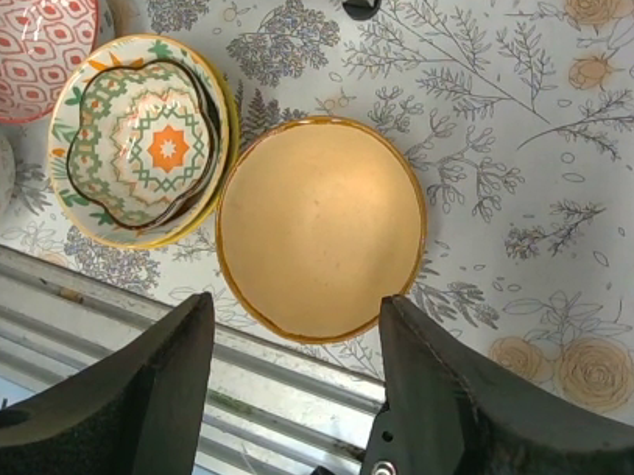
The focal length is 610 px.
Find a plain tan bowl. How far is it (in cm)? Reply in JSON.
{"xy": [320, 225], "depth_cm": 36.2}
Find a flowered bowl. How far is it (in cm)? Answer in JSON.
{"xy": [33, 13], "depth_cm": 41.5}
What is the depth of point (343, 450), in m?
0.360
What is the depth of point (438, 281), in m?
0.350
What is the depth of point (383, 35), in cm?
37.0
